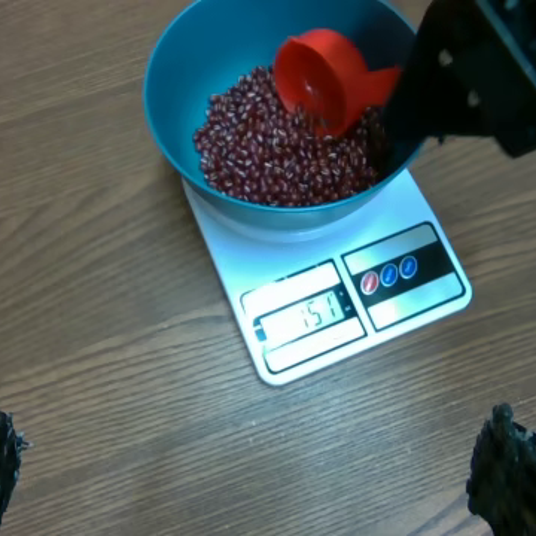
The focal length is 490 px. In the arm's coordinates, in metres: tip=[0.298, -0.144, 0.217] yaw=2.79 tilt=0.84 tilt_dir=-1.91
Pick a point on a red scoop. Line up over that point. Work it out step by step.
Red scoop: pixel (319, 81)
Going straight down, the gripper lands at: (258, 456)
Offset right in the image ≈ 0.036 m
Offset up in the image ≈ 0.208 m
Image right, in the arm's axes = (cos(yaw), sin(yaw)) = (cos(2.79), sin(2.79)) = (-0.939, 0.344)
Image up, in the arm's axes = (-sin(yaw), cos(yaw)) = (-0.344, -0.939)
Move = offset right × image right + offset up × image up = 0.036 × (-0.939, 0.344) + 0.208 × (-0.344, -0.939) = (-0.105, -0.183) m
New position = tip + move = (0.298, -0.144) + (-0.105, -0.183) = (0.193, -0.327) m
Distance to move = √((-0.105)² + (-0.183)²) = 0.211 m
Lined up already (within 0.02 m)? 0.211 ≥ 0.02, so no
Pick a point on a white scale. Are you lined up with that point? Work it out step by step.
White scale: pixel (349, 304)
Going straight down, the gripper lands at: (258, 456)
Offset right in the image ≈ 0.059 m
Offset up in the image ≈ 0.093 m
Image right, in the arm's axes = (cos(yaw), sin(yaw)) = (cos(2.79), sin(2.79)) = (-0.939, 0.344)
Image up, in the arm's axes = (-sin(yaw), cos(yaw)) = (-0.344, -0.939)
Move = offset right × image right + offset up × image up = 0.059 × (-0.939, 0.344) + 0.093 × (-0.344, -0.939) = (-0.087, -0.067) m
New position = tip + move = (0.298, -0.144) + (-0.087, -0.067) = (0.211, -0.211) m
Distance to move = √((-0.087)² + (-0.067)²) = 0.110 m
Lined up (within 0.02 m)? 0.110 ≥ 0.02, so no
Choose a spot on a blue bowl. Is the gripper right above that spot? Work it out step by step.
Blue bowl: pixel (170, 90)
Going straight down, the gripper lands at: (258, 456)
Offset right in the image ≈ -0.055 m
Offset up in the image ≈ 0.211 m
Image right, in the arm's axes = (cos(yaw), sin(yaw)) = (cos(2.79), sin(2.79)) = (-0.939, 0.344)
Image up, in the arm's axes = (-sin(yaw), cos(yaw)) = (-0.344, -0.939)
Move = offset right × image right + offset up × image up = -0.055 × (-0.939, 0.344) + 0.211 × (-0.344, -0.939) = (-0.021, -0.217) m
New position = tip + move = (0.298, -0.144) + (-0.021, -0.217) = (0.277, -0.361) m
Distance to move = √((-0.021)² + (-0.217)²) = 0.218 m
Lined up (within 0.02 m)? 0.218 ≥ 0.02, so no
